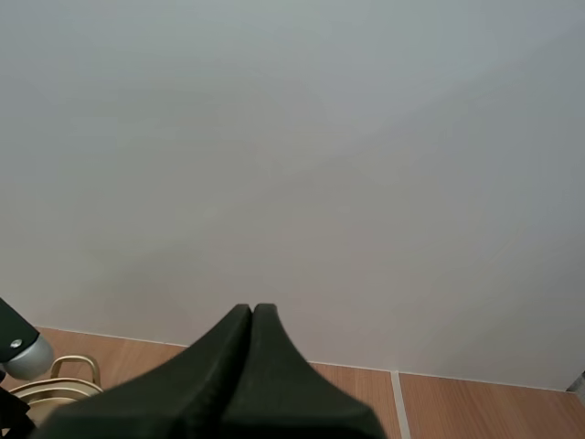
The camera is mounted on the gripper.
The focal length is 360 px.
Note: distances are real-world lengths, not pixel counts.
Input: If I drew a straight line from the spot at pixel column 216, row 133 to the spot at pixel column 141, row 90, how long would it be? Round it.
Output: 3 in
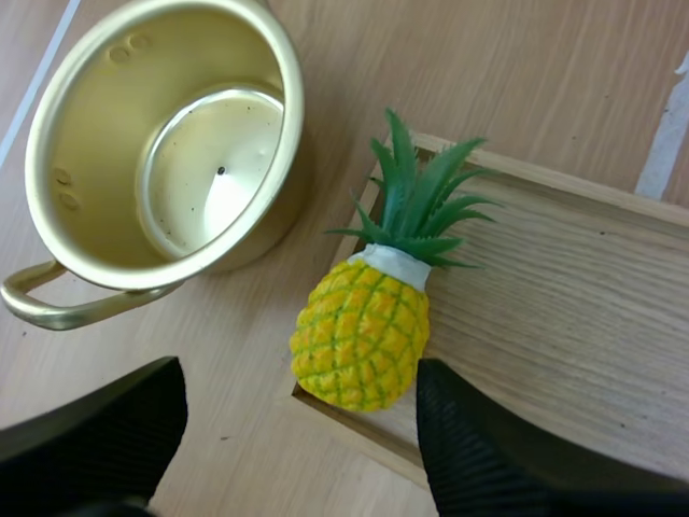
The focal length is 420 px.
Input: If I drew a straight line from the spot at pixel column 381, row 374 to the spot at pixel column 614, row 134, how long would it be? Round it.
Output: 7 in
